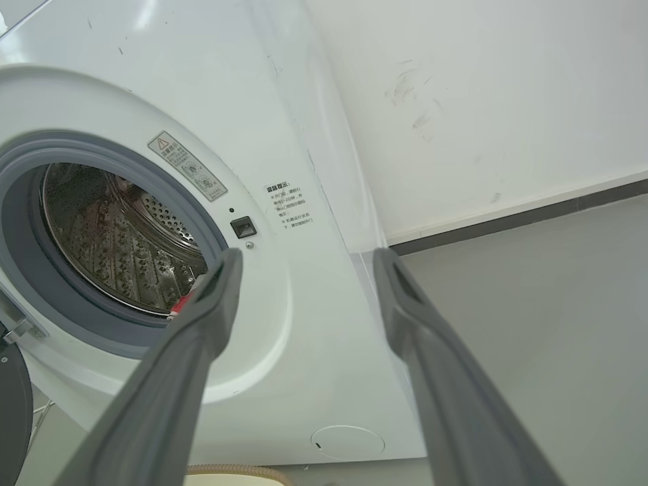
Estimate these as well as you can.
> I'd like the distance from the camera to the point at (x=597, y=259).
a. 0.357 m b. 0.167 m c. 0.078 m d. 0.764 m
d. 0.764 m
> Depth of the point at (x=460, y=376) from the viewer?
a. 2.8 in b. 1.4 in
a. 2.8 in
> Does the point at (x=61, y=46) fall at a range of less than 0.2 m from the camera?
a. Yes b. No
b. No
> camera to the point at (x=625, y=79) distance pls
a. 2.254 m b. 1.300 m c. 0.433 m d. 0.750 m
d. 0.750 m
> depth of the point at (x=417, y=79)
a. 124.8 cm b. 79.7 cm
b. 79.7 cm
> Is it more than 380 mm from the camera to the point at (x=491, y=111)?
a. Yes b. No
a. Yes
